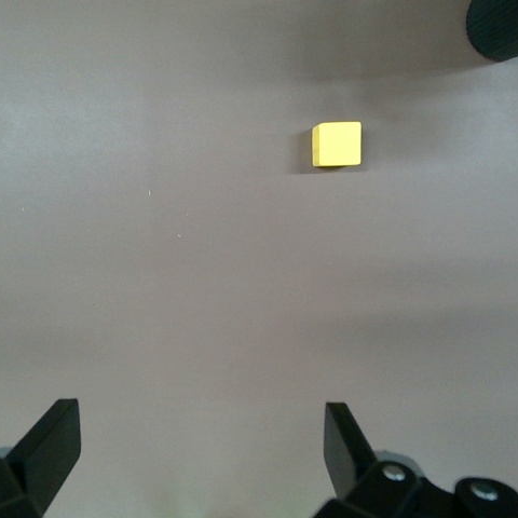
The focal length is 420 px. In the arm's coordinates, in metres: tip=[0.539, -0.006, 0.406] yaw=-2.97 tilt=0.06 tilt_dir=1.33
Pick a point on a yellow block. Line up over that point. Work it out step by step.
Yellow block: pixel (335, 139)
Going straight down, the gripper lands at: (229, 254)
Error right in the image ≈ 0.128 m
Error up in the image ≈ 0.142 m
Image right, in the arm's axes = (cos(yaw), sin(yaw)) = (cos(-2.97), sin(-2.97)) = (-0.985, -0.171)
Image up, in the arm's axes = (-sin(yaw), cos(yaw)) = (0.171, -0.985)
Move = error right × image right + error up × image up = 0.128 × (-0.985, -0.171) + 0.142 × (0.171, -0.985) = (-0.102, -0.162) m
Target = tip + move = (0.539, -0.006) + (-0.102, -0.162) = (0.437, -0.168) m
Distance to move = √((-0.102)² + (-0.162)²) = 0.191 m
Lined up already (within 0.02 m)? 0.191 ≥ 0.02, so no
